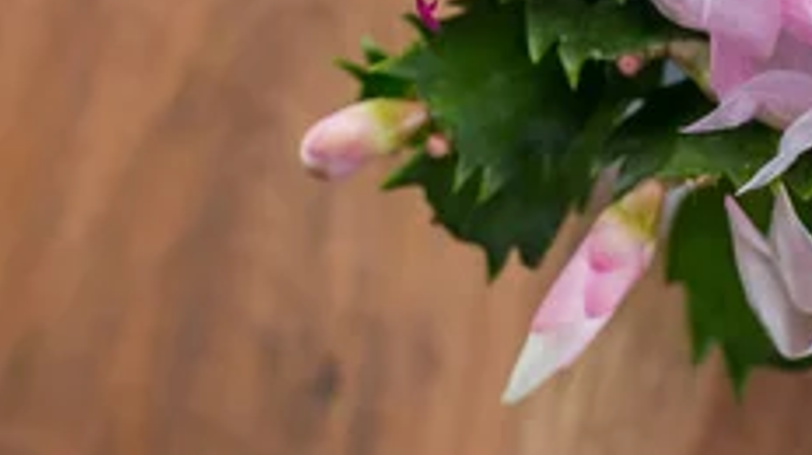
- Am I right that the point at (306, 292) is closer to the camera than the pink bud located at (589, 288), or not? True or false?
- false
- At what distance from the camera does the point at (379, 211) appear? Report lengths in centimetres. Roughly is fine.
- 81 centimetres from the camera.
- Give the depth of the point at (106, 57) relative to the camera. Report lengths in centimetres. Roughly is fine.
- The depth is 82 centimetres.
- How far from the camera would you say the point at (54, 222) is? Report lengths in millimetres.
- Somewhere near 817 millimetres.
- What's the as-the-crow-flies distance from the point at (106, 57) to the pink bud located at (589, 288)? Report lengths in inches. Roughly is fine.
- Just about 11 inches.
